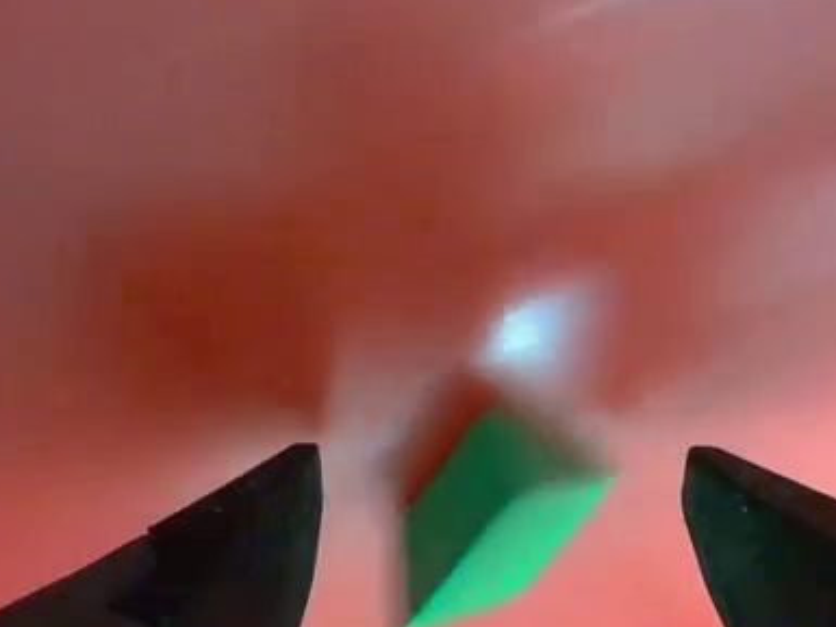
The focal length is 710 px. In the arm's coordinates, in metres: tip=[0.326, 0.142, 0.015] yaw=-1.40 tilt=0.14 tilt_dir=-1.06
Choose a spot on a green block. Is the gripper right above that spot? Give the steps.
Green block: pixel (480, 500)
Going straight down, the gripper lands at: (490, 444)
Offset right in the picture ≈ -0.002 m
Offset up in the picture ≈ -0.008 m
Picture right, in the arm's axes = (cos(yaw), sin(yaw)) = (cos(-1.40), sin(-1.40)) = (0.170, -0.985)
Picture up, in the arm's axes = (-sin(yaw), cos(yaw)) = (0.985, 0.170)
Move = offset right * picture right + offset up * picture up = -0.002 * (0.170, -0.985) + (-0.008) * (0.985, 0.170) = (-0.008, 0.001) m
Goal = tip + move = (0.326, 0.142) + (-0.008, 0.001) = (0.318, 0.143) m
Distance to move = sqrt((-0.008)^2 + 0.001^2) = 0.008 m
Lined up (within 0.02 m)? 0.008 < 0.02, so yes
